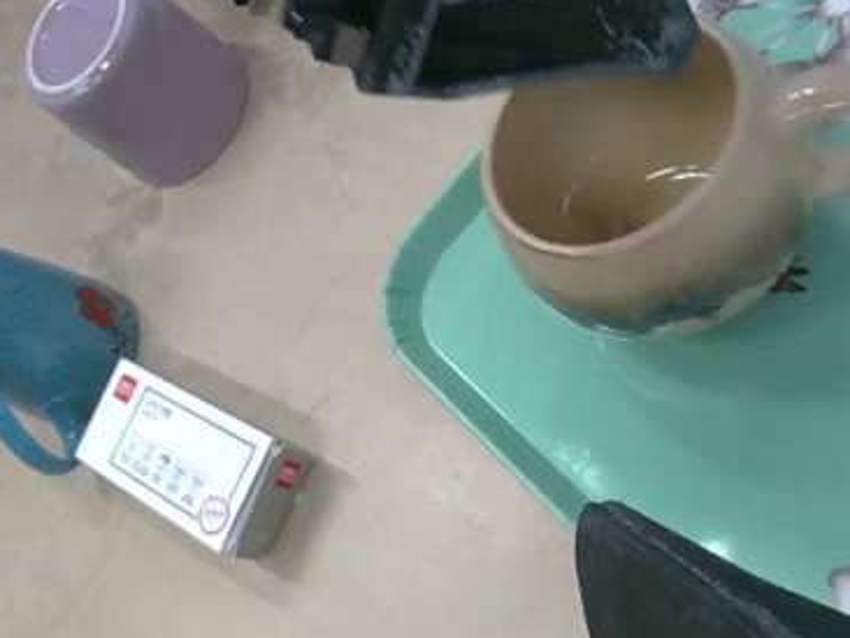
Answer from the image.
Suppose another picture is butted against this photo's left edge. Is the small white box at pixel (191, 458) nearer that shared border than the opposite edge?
Yes
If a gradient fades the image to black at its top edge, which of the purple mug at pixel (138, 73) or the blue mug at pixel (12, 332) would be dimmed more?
The purple mug
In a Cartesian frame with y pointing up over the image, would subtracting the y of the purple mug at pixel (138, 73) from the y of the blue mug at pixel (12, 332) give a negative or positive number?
Negative
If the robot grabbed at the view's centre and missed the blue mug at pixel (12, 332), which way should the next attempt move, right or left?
Left
